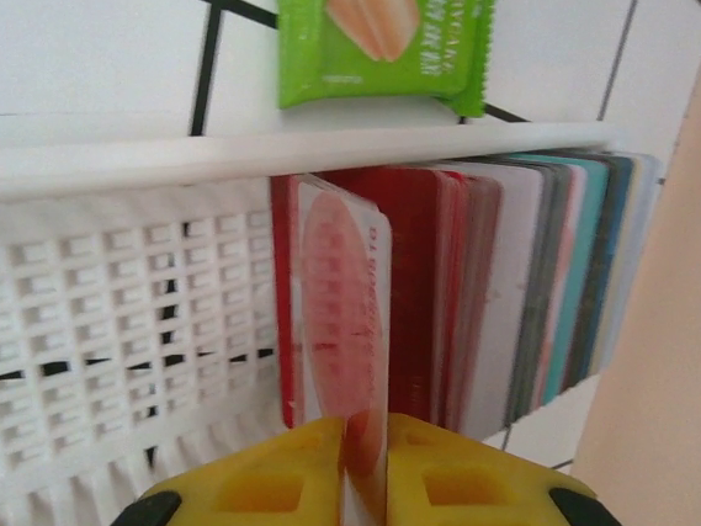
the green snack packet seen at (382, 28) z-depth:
13.6 centimetres.
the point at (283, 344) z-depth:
14.8 centimetres.
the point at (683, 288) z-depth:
32.5 centimetres.
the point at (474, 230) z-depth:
11.9 centimetres.
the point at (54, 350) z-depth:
11.6 centimetres.
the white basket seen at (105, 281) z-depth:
11.9 centimetres.
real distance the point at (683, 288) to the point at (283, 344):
30.2 centimetres.
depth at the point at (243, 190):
13.9 centimetres.
